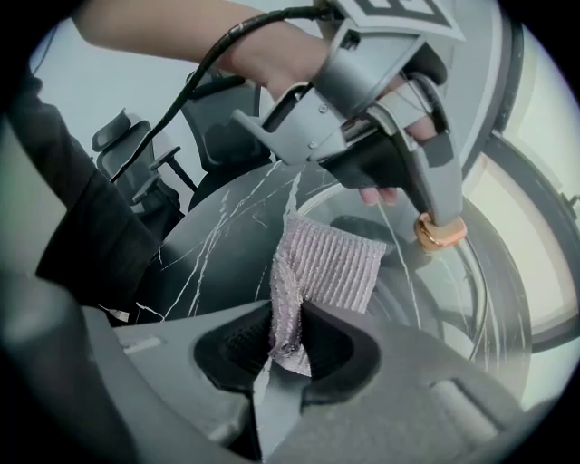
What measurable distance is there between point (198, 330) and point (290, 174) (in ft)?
0.875

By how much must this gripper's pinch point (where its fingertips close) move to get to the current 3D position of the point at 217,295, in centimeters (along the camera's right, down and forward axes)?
(-7.1, 1.4, 1.9)

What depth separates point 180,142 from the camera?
0.665 m

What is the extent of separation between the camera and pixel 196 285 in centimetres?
13.3

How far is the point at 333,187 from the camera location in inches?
8.69

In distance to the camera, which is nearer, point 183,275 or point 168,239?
point 183,275

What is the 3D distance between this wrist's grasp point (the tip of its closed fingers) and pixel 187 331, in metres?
0.074

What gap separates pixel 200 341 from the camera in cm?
4.3

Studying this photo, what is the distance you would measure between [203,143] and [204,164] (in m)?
0.142

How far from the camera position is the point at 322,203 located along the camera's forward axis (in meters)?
0.197

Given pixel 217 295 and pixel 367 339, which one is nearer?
pixel 367 339

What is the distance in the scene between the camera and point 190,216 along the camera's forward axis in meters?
0.207

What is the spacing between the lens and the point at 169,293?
12.6 centimetres

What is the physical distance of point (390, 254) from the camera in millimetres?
138

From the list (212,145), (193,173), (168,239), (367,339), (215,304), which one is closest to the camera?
(367,339)

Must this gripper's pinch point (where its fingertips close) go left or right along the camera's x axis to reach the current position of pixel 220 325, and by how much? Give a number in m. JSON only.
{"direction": "left", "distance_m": 0.030}

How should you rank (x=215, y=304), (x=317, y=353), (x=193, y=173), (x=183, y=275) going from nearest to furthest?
(x=317, y=353) < (x=215, y=304) < (x=183, y=275) < (x=193, y=173)

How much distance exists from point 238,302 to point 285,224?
4.19 inches

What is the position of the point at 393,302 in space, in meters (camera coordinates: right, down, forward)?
(0.100, 0.069, 0.107)

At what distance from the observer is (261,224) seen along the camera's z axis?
18.1 centimetres

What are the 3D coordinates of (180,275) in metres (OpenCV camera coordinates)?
(-0.139, 0.055, 0.140)

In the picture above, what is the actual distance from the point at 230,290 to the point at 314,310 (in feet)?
0.296

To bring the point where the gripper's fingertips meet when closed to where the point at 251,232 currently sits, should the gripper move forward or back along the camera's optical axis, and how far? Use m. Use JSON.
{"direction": "forward", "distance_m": 0.067}

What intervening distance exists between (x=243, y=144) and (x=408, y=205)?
0.946m

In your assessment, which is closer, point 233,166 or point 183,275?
point 183,275

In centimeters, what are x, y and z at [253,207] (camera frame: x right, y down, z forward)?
(-5.8, -3.7, 20.3)

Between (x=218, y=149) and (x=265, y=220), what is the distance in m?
0.893
